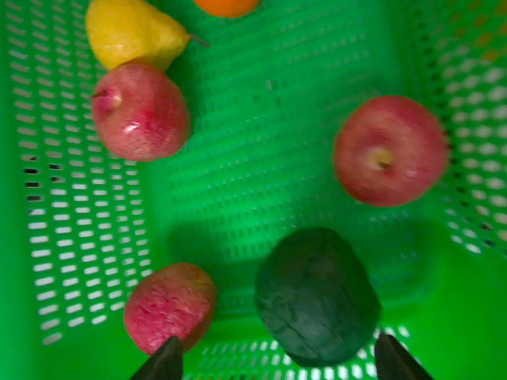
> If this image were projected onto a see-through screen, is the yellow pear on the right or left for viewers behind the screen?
Right
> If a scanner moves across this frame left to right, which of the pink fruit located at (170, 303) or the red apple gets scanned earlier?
The pink fruit
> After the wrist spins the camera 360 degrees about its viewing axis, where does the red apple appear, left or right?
Right
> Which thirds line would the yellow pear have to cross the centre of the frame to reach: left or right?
Right
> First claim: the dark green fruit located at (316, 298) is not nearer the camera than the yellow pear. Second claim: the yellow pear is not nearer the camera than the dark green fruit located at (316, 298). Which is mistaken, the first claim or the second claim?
The first claim
